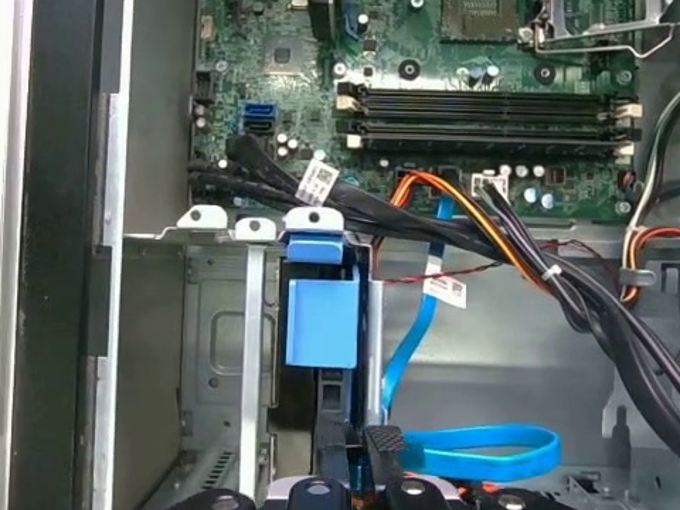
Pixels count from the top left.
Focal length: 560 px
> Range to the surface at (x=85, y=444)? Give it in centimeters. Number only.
15.8
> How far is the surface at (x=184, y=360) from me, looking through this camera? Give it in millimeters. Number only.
323
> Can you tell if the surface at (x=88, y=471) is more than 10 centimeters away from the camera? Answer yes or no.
yes
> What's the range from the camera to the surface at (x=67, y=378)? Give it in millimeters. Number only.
154
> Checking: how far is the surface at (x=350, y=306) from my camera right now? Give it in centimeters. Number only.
17.1
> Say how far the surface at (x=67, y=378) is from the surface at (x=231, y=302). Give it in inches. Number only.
6.8
